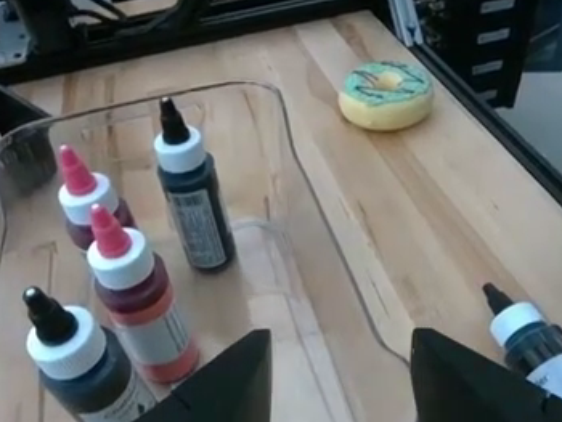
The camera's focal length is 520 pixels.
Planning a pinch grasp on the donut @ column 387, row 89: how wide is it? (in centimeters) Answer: 8.0
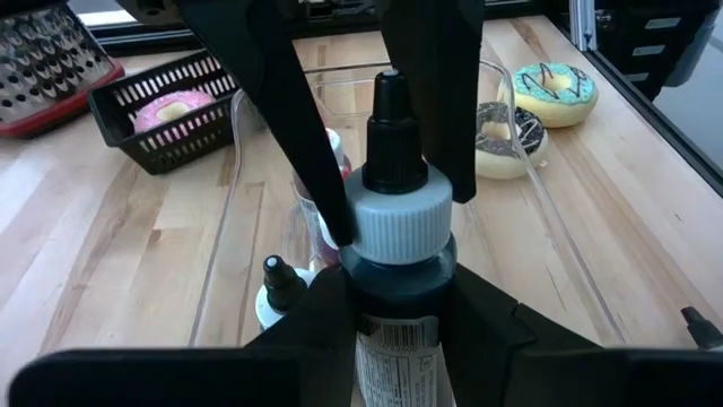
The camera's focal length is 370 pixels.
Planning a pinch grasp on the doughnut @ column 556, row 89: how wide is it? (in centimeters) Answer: 7.4
